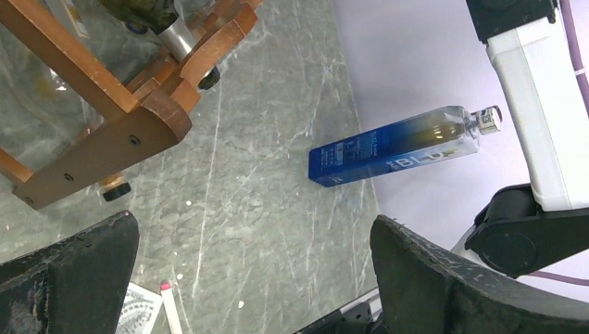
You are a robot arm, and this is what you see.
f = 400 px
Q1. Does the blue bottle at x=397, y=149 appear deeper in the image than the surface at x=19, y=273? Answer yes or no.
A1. Yes.

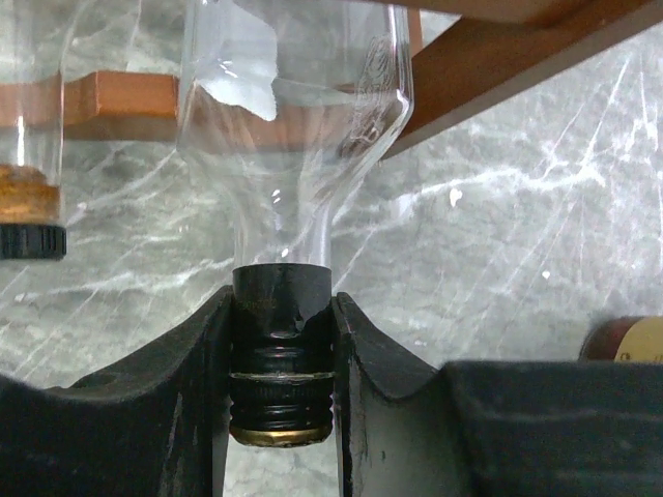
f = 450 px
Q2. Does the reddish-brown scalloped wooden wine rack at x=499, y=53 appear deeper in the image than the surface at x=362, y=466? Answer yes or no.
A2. Yes.

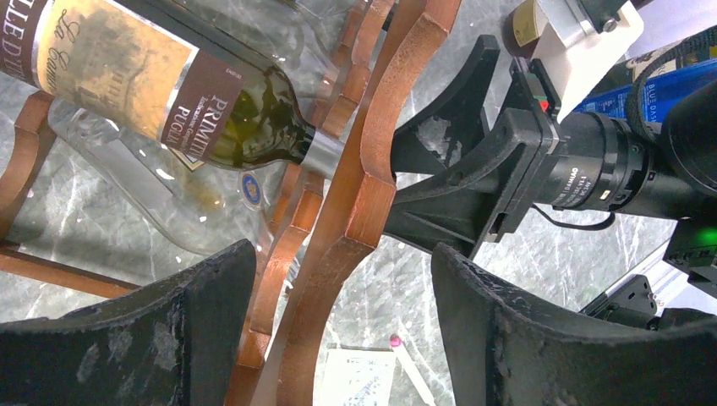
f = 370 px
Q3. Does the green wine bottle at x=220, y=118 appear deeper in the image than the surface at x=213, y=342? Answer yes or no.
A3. Yes.

